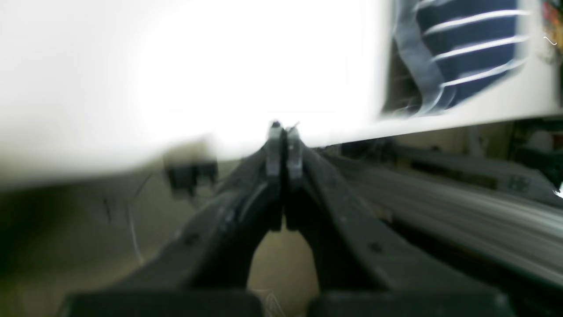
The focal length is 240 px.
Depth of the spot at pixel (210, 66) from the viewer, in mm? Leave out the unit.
169

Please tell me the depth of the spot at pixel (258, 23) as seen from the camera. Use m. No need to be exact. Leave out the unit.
0.18

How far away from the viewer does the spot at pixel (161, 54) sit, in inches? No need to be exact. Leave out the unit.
6

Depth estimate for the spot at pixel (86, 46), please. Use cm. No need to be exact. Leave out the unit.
13

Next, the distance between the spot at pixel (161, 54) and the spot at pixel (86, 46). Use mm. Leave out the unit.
39

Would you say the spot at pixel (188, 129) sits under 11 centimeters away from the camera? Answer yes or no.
no

